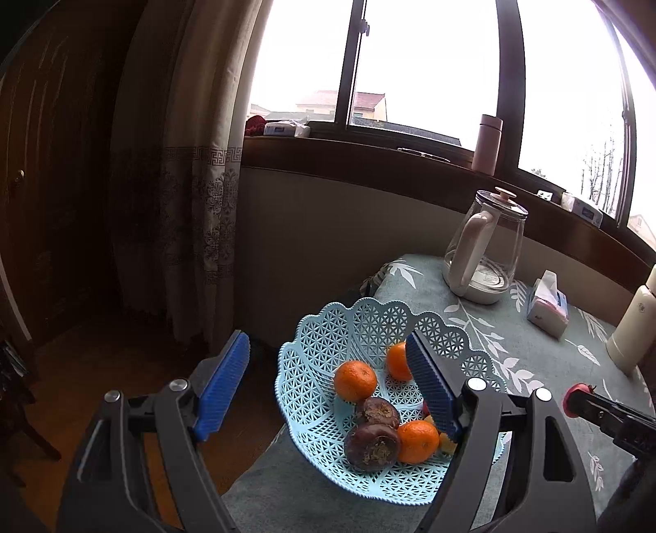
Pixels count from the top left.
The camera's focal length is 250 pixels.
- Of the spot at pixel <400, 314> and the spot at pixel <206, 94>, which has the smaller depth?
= spot at pixel <400, 314>
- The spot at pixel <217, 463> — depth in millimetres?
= 624
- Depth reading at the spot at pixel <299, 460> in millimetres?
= 158
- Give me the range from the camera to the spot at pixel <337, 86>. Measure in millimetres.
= 681
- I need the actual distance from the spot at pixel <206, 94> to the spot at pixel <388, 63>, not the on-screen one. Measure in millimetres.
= 606
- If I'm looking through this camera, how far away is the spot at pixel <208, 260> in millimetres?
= 788
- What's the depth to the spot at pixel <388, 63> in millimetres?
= 609
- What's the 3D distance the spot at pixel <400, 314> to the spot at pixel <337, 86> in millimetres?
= 775
